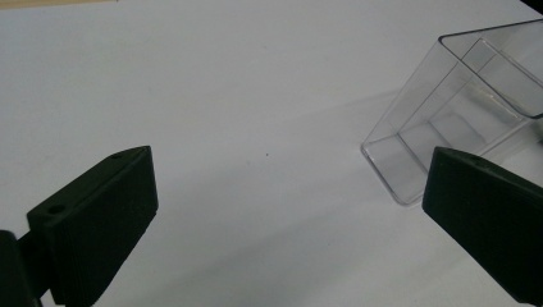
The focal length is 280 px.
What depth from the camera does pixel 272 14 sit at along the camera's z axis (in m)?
0.320

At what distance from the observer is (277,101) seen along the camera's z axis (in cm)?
24.6

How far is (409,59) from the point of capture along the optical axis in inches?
12.29

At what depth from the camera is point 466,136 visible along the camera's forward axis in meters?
0.147

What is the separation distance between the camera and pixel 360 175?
0.217 meters

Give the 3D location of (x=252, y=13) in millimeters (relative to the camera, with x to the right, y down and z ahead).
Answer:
(-21, -160, 315)

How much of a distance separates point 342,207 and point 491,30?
0.473 ft

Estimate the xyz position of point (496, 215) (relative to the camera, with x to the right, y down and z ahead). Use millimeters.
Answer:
(58, 16, 72)

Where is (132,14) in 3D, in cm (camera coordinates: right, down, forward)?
(-14.1, -14.2, 28.0)

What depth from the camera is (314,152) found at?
22.2cm

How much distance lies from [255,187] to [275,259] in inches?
1.99

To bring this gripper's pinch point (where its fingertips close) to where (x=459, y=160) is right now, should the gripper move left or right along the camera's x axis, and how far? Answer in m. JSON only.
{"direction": "right", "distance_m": 0.046}

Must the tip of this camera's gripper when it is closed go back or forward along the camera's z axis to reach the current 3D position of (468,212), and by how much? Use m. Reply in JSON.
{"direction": "back", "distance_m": 0.034}

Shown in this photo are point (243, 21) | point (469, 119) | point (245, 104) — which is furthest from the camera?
point (243, 21)

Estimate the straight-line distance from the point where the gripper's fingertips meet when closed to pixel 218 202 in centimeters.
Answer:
9.0

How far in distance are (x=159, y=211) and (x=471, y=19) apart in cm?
47.0

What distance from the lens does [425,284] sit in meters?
0.178

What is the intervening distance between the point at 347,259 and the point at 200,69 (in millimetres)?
198

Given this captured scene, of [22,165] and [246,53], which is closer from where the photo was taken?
[22,165]

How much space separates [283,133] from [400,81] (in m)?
0.150

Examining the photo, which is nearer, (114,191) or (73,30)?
(114,191)

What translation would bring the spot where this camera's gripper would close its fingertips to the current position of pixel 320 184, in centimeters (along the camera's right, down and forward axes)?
(2.7, 1.6, 9.4)

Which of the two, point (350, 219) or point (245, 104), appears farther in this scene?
point (245, 104)

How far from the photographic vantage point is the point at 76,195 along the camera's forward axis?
0.062 m

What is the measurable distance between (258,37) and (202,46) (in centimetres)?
6.0

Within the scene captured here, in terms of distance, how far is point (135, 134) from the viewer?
0.671ft

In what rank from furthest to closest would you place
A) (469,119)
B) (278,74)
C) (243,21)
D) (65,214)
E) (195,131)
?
(243,21), (278,74), (195,131), (469,119), (65,214)
